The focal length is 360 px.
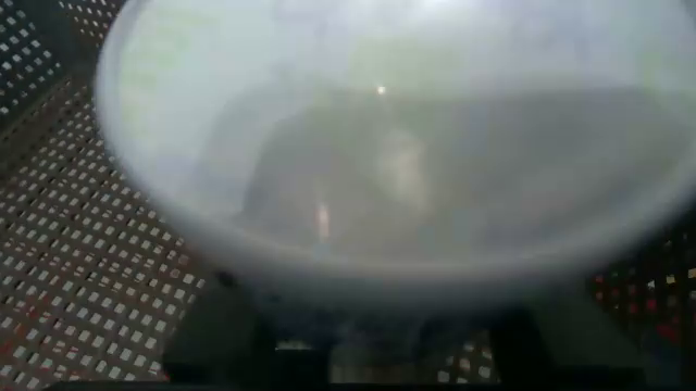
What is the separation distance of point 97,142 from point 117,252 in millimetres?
103

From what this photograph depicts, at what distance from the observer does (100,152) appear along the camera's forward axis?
0.291 metres

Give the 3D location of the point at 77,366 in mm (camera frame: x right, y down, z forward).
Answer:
(-167, 107, 222)

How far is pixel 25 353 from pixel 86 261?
0.205 ft

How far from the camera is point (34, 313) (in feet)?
0.777

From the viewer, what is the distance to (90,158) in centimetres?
28.9

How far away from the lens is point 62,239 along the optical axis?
25.9 cm

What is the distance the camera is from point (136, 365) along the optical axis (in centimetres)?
22.1

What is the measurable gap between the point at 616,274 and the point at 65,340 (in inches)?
13.51

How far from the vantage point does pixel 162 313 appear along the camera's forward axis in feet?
0.772

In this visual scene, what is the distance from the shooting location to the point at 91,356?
0.736 feet

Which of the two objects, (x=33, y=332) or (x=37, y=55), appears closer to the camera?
(x=33, y=332)

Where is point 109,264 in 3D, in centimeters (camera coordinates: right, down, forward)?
(-16.6, 4.8, 25.0)

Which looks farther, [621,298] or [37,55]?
[37,55]

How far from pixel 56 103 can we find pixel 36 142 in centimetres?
4.1

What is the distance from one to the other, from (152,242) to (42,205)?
95 mm

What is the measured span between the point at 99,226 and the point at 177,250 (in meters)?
0.064

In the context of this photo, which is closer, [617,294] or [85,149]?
[617,294]

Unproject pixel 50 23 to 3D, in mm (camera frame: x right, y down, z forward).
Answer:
(-254, -147, 309)

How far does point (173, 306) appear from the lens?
0.778 ft

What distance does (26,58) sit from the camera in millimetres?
302
